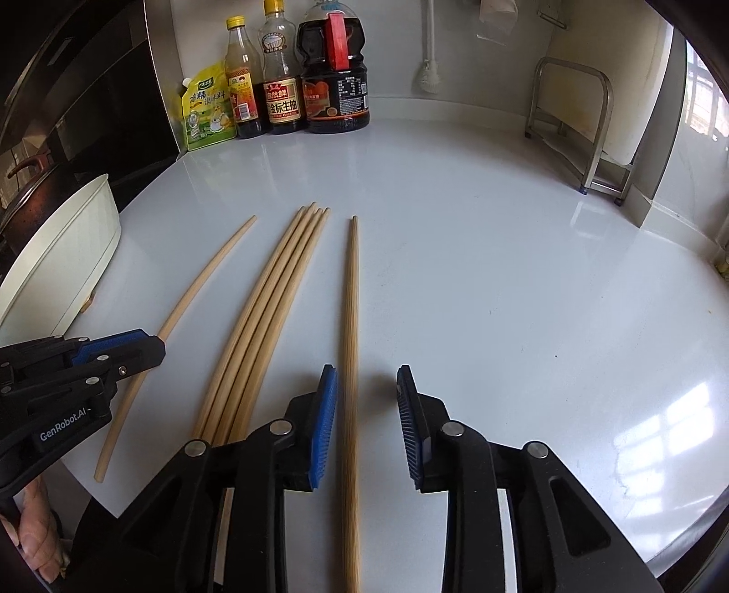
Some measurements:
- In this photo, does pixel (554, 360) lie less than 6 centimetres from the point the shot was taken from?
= no
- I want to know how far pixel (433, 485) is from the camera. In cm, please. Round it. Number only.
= 7
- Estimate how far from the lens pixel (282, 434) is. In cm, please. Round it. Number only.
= 7
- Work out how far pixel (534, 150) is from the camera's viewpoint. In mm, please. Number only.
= 331
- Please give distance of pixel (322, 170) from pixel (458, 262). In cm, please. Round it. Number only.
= 19
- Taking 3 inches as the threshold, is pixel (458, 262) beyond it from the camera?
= yes
